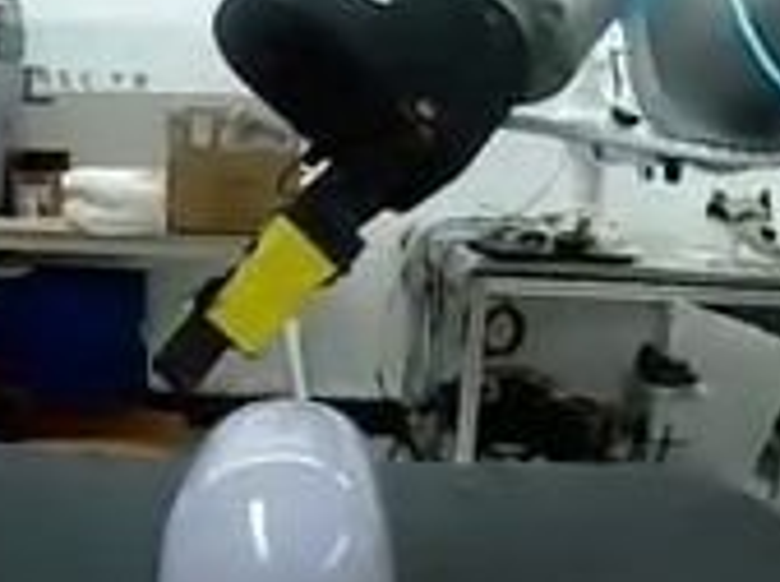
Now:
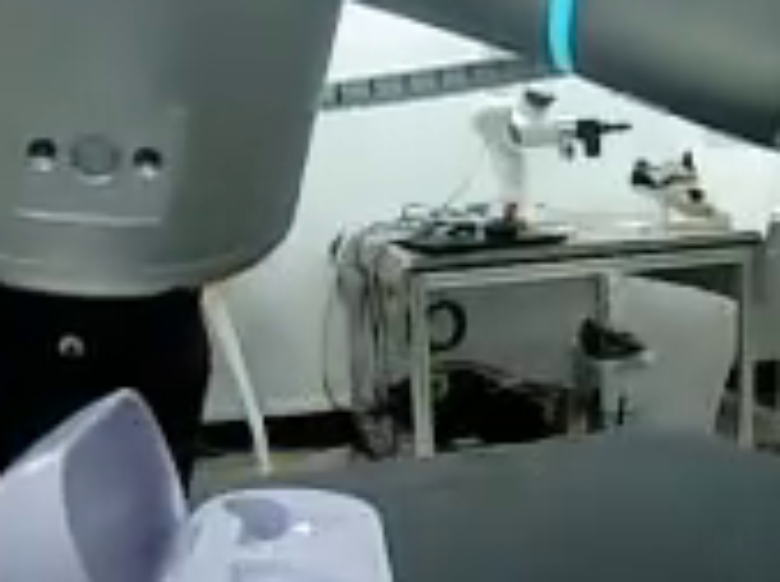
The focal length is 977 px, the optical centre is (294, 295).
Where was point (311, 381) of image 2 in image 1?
[365, 367]
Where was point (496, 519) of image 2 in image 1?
[502, 535]
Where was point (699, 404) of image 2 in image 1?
[744, 443]
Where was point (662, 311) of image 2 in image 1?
[720, 346]
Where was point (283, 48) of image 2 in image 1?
moved
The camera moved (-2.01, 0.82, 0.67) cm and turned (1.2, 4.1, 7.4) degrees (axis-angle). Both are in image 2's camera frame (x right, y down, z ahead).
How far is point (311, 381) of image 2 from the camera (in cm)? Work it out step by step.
In image 1: (365, 367)
Lens distortion: small
Corrected for the turn = (365, 367) rotated by (-1.2, -4.1, -7.4) degrees = (305, 382)
Shift in x = 305 - 311 = -6 px, too small to triangulate
Estimated depth ≈ 315.7 cm
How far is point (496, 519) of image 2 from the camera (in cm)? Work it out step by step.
In image 1: (502, 535)
Lens distortion: too large to triangulate
Estimated depth ≈ 60.2 cm
